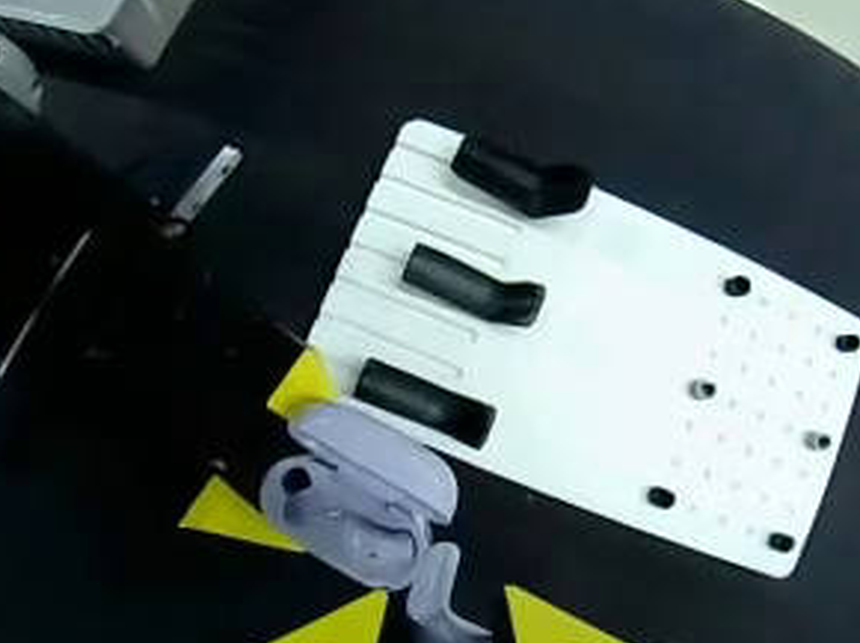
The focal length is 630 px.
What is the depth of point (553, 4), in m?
0.331
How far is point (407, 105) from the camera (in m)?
0.325
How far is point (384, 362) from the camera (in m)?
0.294
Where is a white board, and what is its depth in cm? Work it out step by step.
Pixel: (653, 377)
Edge pixels: (537, 491), (648, 213)
Apparent span = sqrt((648 - 537)**2 + (491 - 213)**2) = 299 px
True span ~ 15.8 cm
Distance = focal length * true span / apparent span = 630 * 15.8 / 299 = 33.3 cm
